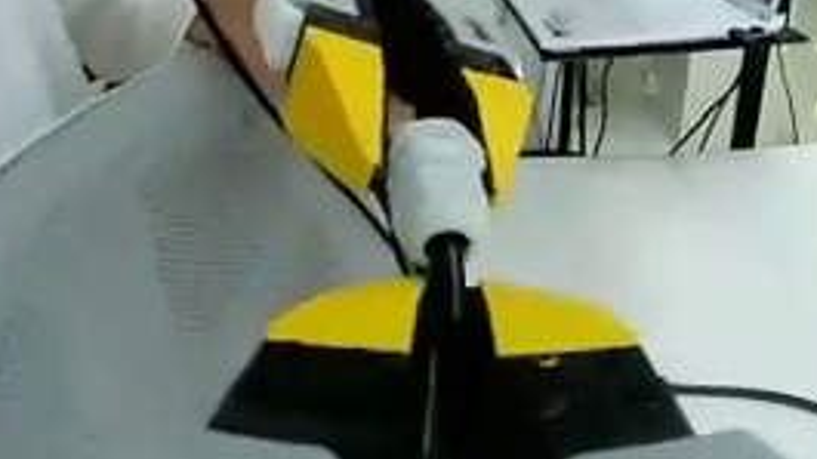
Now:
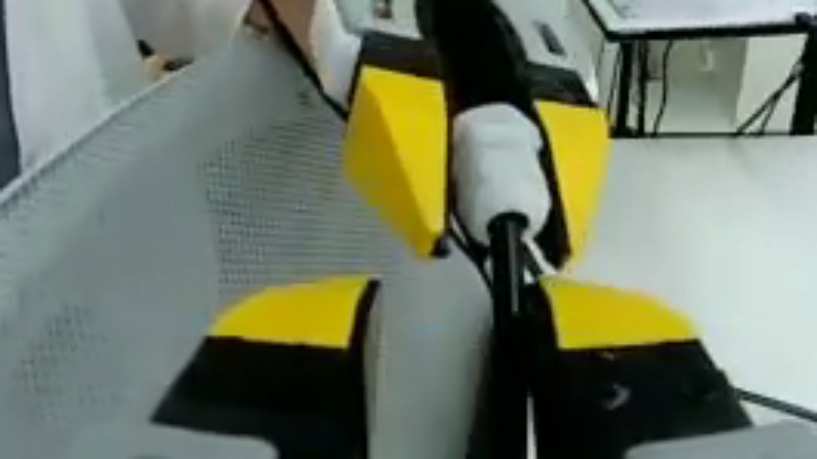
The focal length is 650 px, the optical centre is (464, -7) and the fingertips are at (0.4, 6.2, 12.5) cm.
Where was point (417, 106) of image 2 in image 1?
[357, 62]
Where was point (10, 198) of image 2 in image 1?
out of view
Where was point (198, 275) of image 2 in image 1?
[144, 283]
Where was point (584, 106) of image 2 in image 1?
[509, 79]
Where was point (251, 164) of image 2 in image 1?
[194, 175]
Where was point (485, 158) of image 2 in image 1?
[427, 173]
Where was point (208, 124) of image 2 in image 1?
[152, 133]
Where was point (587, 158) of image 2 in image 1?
[511, 124]
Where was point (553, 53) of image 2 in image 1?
[481, 40]
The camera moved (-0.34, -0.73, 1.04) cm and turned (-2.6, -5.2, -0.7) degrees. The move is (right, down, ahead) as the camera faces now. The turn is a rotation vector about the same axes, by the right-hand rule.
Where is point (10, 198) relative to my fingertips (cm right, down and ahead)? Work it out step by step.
Same point in image 1: out of view, so can't triangulate
Estimated depth ≈ 15.5 cm
Right of the camera ≈ -13.8 cm
Down from the camera ≈ 6.2 cm
Offset = (right, down, depth) - fingertips = (-13.8, 6.2, 15.5) - (0.4, 6.2, 12.5) = (-14.2, 0.0, 3.0) cm
If I closed now, would that point be between the fingertips? no
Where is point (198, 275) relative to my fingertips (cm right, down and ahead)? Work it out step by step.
Same point in image 1: (144, 283)
Lens distortion: too large to triangulate
Estimated depth ≈ 21.8 cm
Right of the camera ≈ -10.2 cm
Down from the camera ≈ 10.9 cm
Offset = (right, down, depth) - fingertips = (-10.2, 10.9, 21.8) - (0.4, 6.2, 12.5) = (-10.6, 4.7, 9.3) cm
If I closed now, would that point be between the fingertips? no
